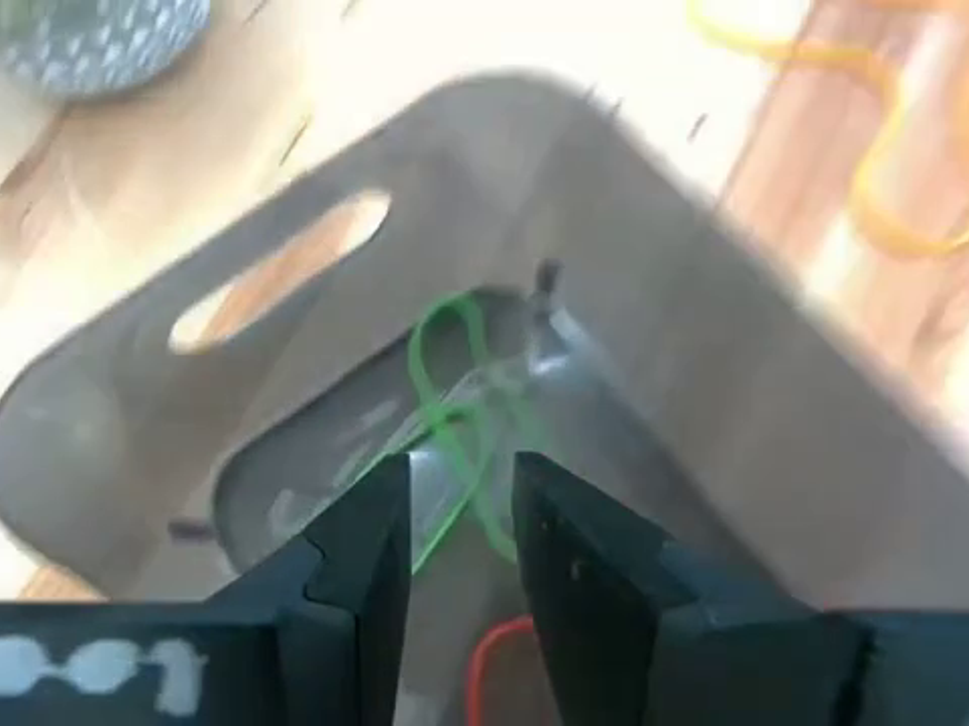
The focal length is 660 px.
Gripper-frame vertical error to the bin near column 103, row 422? 3.2 centimeters down
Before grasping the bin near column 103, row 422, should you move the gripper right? nope
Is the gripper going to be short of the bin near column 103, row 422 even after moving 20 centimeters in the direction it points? nope
